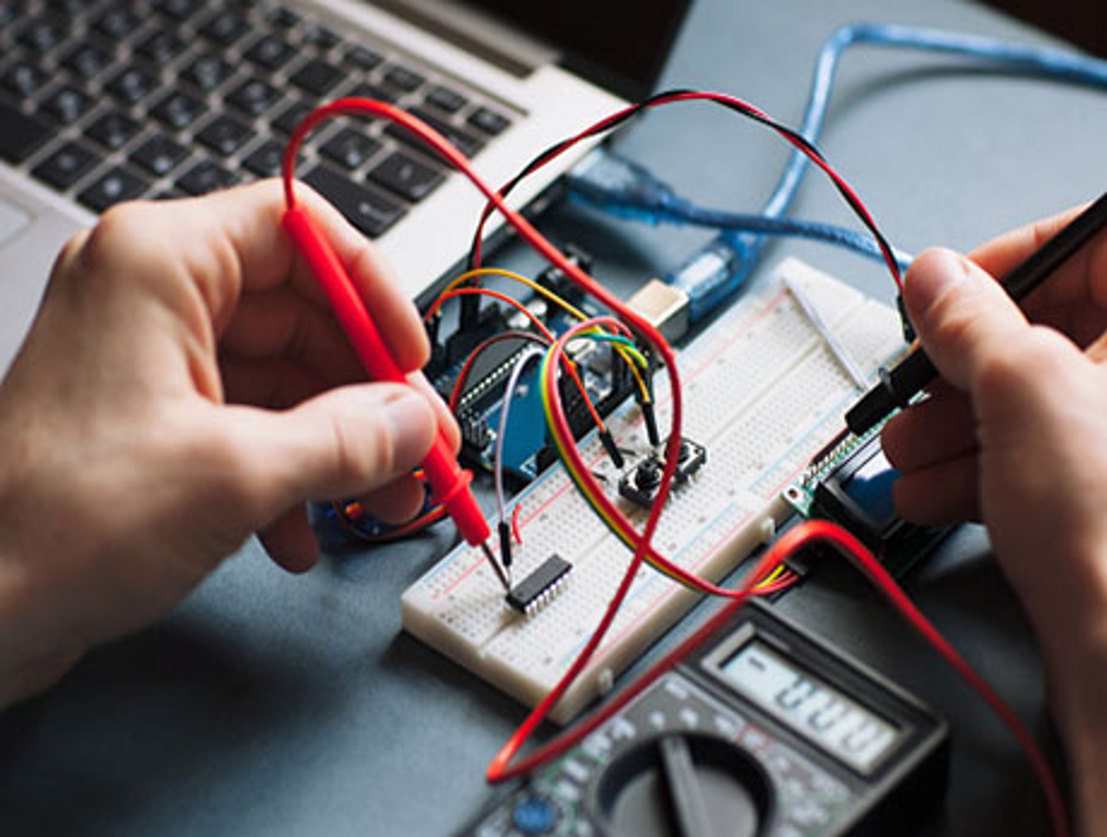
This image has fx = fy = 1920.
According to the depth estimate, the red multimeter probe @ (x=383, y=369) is 47.2 cm from the camera.
